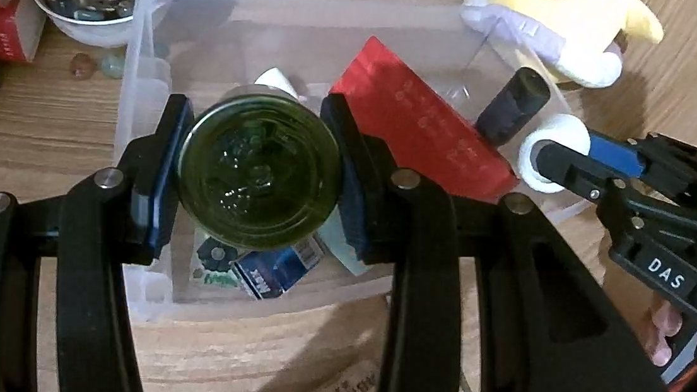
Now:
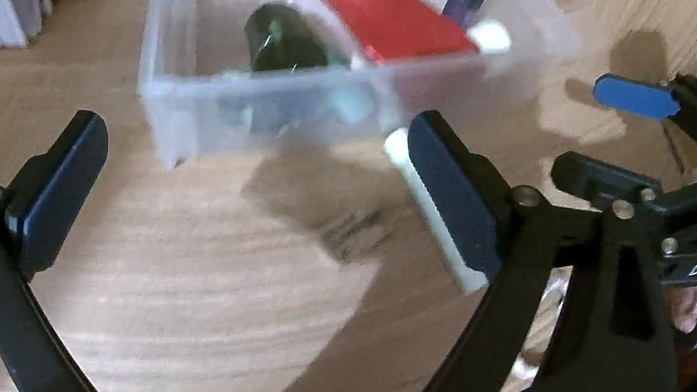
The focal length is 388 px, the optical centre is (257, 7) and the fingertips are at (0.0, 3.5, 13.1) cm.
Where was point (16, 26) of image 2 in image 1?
out of view
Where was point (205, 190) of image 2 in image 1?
[181, 350]
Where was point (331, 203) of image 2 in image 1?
[321, 366]
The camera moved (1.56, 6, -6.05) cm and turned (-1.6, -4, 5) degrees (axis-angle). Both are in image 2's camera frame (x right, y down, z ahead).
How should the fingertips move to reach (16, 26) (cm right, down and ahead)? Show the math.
Same point in image 1: out of view, so can't triangulate
Depth: about 24.2 cm
Right of the camera: about -17.5 cm
Down from the camera: about 1.4 cm
Offset = (right, down, depth) - fingertips = (-17.5, 1.4, 24.2) - (0.0, 3.5, 13.1) = (-17.5, -2.1, 11.1) cm
Would closing now pinch that exact spot? no
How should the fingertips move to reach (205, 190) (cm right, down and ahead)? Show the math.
Same point in image 1: (181, 350)
Lens distortion: too large to triangulate
Depth: about 19.3 cm
Right of the camera: about -2.9 cm
Down from the camera: about 9.9 cm
Offset = (right, down, depth) - fingertips = (-2.9, 9.9, 19.3) - (0.0, 3.5, 13.1) = (-2.9, 6.4, 6.2) cm
Would closing now pinch that exact spot? no
